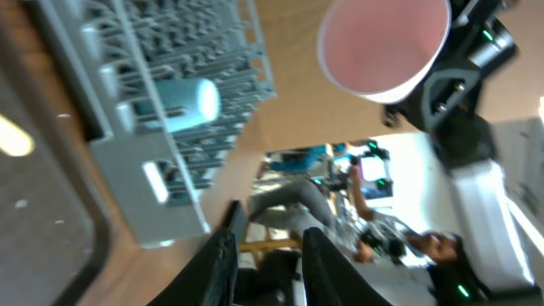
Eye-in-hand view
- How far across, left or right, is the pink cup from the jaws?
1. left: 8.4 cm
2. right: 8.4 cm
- 2
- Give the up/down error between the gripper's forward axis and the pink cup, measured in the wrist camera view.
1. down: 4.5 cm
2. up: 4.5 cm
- 2
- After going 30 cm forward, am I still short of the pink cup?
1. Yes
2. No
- 2
